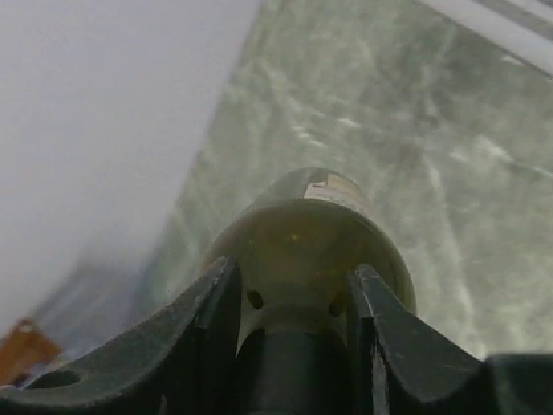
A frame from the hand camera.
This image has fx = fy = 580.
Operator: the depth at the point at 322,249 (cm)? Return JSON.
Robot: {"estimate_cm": 16.2}
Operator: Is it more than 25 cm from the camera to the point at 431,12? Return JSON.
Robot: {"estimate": true}
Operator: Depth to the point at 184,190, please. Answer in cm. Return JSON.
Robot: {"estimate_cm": 67.1}
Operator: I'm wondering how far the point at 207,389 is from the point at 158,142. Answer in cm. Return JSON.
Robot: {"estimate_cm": 54.6}
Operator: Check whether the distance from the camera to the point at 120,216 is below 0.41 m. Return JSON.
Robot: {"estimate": false}
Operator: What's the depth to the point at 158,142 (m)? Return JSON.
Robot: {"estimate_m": 0.624}
